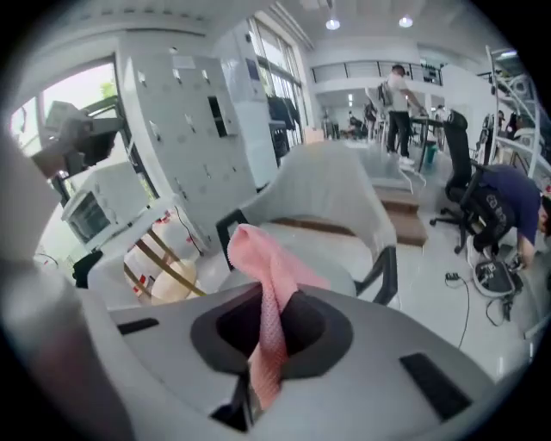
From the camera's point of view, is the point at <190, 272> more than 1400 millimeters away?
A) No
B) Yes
A)
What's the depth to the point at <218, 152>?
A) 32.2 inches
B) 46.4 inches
B)
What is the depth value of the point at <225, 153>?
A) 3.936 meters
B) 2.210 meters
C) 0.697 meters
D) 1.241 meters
D)
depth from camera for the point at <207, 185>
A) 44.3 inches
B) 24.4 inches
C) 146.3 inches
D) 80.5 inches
A)
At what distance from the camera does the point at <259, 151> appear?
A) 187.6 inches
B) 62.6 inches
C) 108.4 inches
B)
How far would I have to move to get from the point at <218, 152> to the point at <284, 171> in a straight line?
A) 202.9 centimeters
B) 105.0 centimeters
B)
